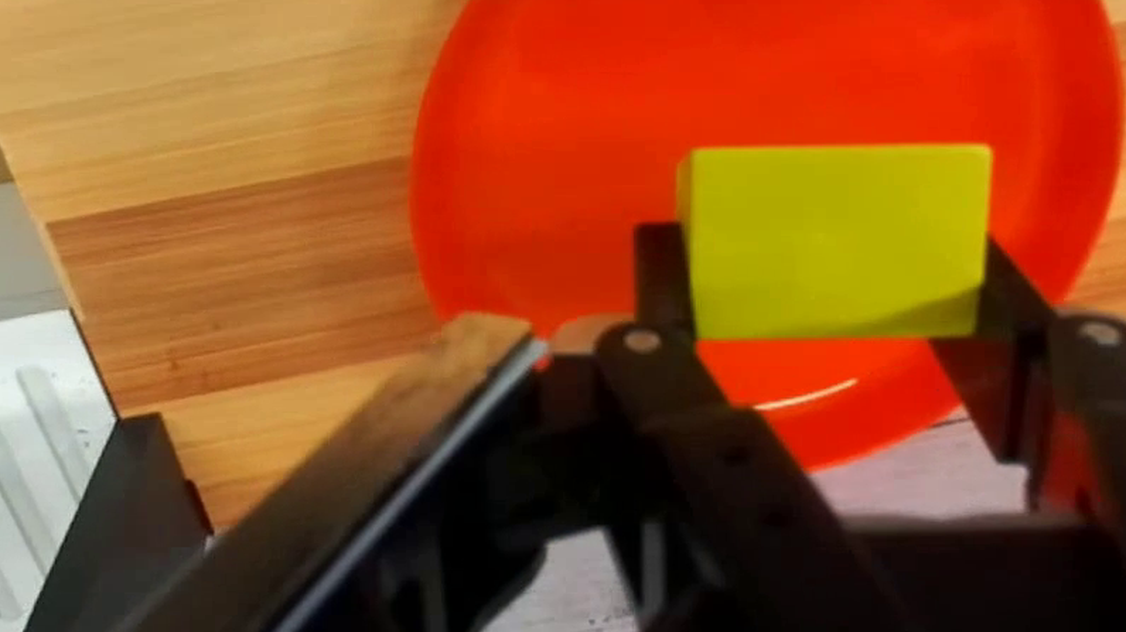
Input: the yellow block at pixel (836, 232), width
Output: 3 centimetres
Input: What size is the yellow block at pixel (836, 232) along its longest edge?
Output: 4 centimetres
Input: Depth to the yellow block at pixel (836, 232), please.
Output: 15 centimetres
